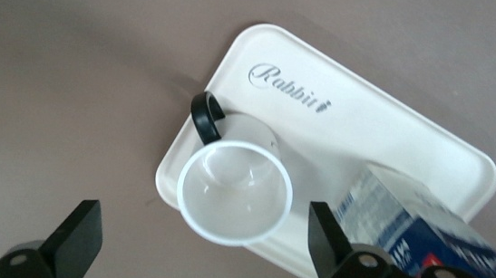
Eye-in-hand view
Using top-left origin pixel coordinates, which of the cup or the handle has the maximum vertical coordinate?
The cup.
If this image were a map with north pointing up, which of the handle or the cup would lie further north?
The handle.
